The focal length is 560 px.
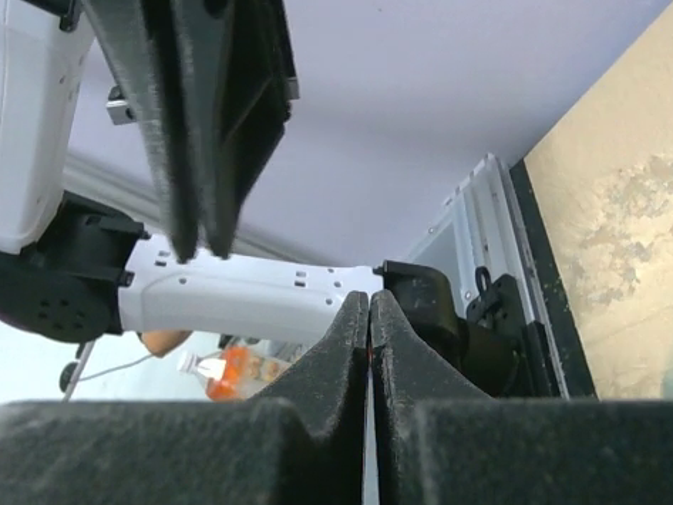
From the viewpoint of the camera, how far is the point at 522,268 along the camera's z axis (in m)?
0.553

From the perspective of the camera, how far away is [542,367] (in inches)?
18.50

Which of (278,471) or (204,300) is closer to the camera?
(278,471)

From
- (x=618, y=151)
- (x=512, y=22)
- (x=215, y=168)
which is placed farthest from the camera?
(x=512, y=22)

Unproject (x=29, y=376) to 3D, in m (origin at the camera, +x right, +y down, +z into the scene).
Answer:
(-1.380, 0.556, 2.603)

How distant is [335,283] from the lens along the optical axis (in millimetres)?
448

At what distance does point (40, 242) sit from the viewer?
1.283 ft

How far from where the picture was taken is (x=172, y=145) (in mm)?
189

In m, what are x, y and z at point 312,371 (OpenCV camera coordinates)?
(-0.004, 0.019, 0.091)

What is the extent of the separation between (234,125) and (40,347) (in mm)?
2861

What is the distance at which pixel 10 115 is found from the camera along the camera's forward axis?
1.038ft

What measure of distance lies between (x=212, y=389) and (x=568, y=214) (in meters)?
0.601

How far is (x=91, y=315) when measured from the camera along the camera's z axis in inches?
15.92

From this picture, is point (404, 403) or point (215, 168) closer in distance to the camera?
point (404, 403)

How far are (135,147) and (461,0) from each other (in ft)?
1.413

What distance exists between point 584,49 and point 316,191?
0.367m

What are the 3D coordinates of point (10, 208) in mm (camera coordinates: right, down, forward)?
(-202, -28, 359)

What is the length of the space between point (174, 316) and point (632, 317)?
343 mm

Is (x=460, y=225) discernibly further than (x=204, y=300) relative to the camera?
Yes

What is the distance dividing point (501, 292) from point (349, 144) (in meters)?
0.271

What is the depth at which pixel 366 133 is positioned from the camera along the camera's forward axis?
0.683 metres

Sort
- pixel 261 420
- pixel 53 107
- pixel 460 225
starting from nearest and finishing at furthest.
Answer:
pixel 261 420, pixel 53 107, pixel 460 225

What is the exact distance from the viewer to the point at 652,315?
392 millimetres
